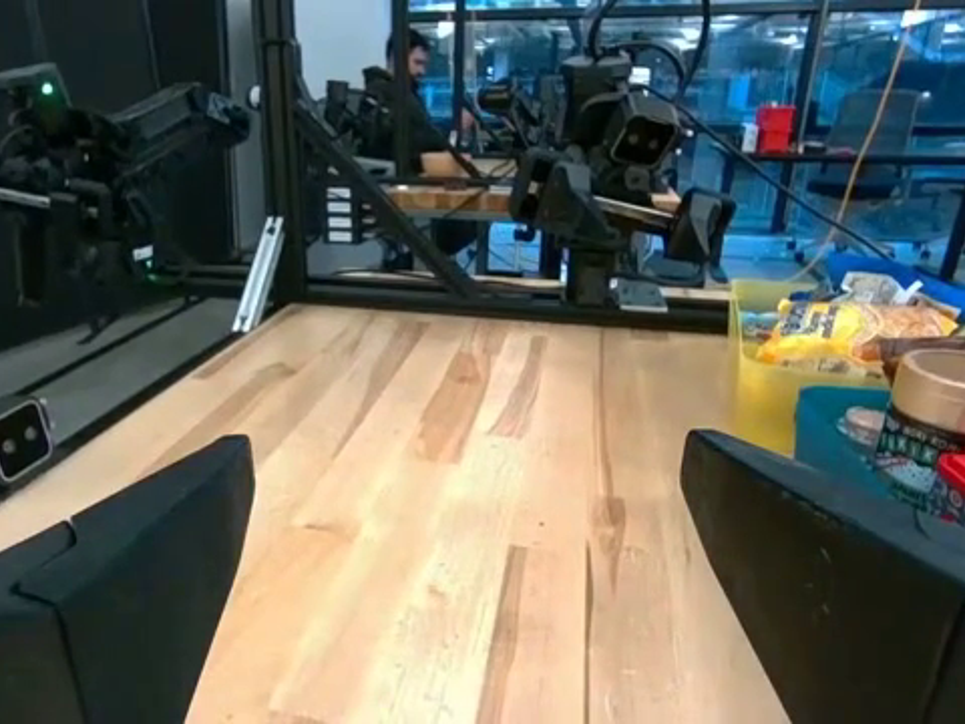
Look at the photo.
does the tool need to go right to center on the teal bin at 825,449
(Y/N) Y.
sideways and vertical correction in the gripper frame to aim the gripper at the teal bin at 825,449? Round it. It's 22 cm to the right and 12 cm down.
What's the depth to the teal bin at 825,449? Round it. It's roughly 37 cm from the lens.
